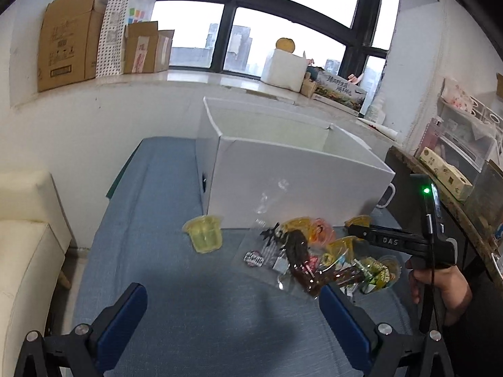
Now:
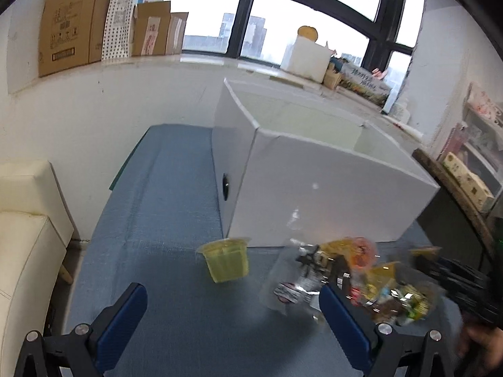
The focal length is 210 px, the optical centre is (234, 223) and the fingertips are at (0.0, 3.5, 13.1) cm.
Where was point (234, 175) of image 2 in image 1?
[209, 173]
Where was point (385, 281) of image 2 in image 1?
[342, 251]
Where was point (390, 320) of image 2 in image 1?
[353, 286]
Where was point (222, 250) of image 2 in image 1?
[202, 228]
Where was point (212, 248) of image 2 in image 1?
[194, 227]
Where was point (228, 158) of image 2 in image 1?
[205, 160]
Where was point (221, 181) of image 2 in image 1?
[201, 178]
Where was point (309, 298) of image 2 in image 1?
[272, 262]
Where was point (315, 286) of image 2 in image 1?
[276, 252]
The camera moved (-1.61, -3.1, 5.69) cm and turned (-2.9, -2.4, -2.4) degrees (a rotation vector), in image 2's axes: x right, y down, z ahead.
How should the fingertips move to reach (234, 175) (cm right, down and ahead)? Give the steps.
In image 1: (209, 173)
Lens distortion: too large to triangulate
Depth ≈ 16.8 cm
Right of the camera = (x - centre x) · depth / focal length = (234 - 234) · 16.8 / 210 = 0.0 cm
Down from the camera = (y - centre y) · depth / focal length = (175 - 223) · 16.8 / 210 = -3.8 cm
From the fingertips = (right, down, depth) - fingertips = (0.0, -3.8, 16.8) - (0.0, 3.5, 13.1) = (0.0, -7.3, 3.7) cm
Is that point where the fingertips would close? no
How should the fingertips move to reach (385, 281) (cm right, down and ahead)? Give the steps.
In image 1: (342, 251)
Lens distortion: too large to triangulate
Depth ≈ 16.8 cm
Right of the camera ≈ 15.5 cm
Down from the camera ≈ 6.0 cm
From the fingertips = (right, down, depth) - fingertips = (15.5, 6.0, 16.8) - (0.0, 3.5, 13.1) = (15.5, 2.5, 3.7) cm
Is that point where the fingertips would close? no
